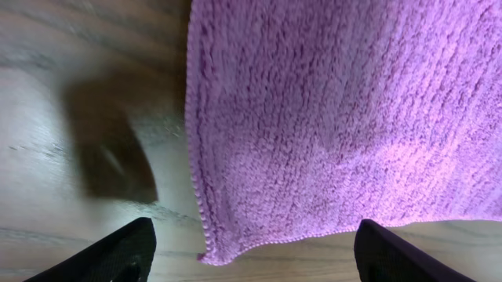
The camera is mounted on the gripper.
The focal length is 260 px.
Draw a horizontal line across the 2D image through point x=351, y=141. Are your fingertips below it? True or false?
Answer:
True.
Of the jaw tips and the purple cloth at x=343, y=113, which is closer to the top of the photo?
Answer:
The purple cloth at x=343, y=113.
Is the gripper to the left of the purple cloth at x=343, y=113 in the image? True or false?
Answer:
True.
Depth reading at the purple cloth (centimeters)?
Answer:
About 11.6 cm.
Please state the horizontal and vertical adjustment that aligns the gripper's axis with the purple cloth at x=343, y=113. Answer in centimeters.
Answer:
Right by 4.2 cm, then up by 3.3 cm.
